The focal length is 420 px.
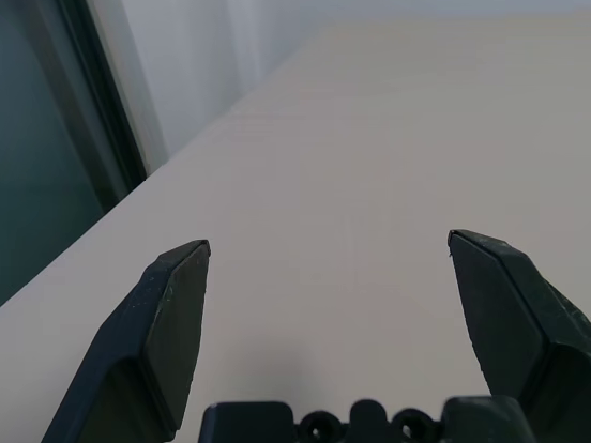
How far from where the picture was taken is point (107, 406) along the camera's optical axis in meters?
0.07

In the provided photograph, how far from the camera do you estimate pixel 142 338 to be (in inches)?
3.06

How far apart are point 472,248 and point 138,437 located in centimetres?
8.6

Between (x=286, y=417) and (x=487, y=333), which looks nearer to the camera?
(x=286, y=417)

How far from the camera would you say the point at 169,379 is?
3.37 inches

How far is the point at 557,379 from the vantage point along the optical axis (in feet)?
0.24

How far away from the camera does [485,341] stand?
0.10 m

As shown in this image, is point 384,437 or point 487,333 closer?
point 384,437

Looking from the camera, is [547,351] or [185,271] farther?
[185,271]

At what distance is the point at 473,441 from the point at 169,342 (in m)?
0.06

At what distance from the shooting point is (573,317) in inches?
3.00

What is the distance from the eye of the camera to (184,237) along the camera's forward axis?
1.024ft

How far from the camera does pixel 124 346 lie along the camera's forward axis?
2.99 inches

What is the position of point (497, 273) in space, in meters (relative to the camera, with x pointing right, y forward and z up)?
(0.045, 0.092, -0.012)

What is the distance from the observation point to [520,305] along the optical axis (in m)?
0.08

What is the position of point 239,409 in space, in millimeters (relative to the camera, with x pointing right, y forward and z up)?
(-8, 63, -28)

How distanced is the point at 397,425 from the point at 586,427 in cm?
3.4

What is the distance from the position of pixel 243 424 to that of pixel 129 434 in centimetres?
3.0

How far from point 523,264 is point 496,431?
4.5 cm

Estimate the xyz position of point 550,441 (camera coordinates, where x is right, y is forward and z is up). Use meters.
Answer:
(0.046, 0.074, -0.040)

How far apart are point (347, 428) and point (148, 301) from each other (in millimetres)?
49
